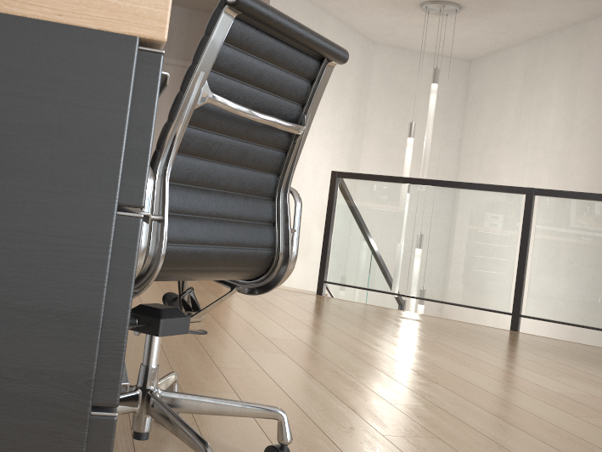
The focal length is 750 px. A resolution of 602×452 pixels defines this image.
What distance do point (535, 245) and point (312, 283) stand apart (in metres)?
3.12

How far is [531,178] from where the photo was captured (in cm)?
746

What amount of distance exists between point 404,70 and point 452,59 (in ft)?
2.04

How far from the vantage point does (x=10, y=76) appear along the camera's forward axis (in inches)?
21.0

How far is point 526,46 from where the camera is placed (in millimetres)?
7819

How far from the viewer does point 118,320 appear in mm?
569

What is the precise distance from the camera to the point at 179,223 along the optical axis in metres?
1.47

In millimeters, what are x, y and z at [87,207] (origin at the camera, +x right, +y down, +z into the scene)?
(-158, -13, 551)

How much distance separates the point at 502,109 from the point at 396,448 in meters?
6.61

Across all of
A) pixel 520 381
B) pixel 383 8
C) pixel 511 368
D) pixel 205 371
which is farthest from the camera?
pixel 383 8

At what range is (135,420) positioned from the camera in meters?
1.67

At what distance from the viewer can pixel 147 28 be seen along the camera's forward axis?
0.56 meters

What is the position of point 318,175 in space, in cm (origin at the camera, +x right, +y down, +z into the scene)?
(18, -53, 782)

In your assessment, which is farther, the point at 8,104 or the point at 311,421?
the point at 311,421

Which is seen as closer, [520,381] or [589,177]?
[520,381]

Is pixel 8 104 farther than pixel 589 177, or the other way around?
pixel 589 177

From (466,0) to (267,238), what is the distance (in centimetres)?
556

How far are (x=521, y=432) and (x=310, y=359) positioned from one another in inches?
39.9

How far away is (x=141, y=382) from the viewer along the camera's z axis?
1.66 meters

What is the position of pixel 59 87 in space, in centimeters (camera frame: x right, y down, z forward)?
(-18, -10, 54)

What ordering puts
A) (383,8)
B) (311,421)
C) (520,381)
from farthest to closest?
(383,8) → (520,381) → (311,421)

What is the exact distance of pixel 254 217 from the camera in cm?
171

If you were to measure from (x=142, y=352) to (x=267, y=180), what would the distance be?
141cm
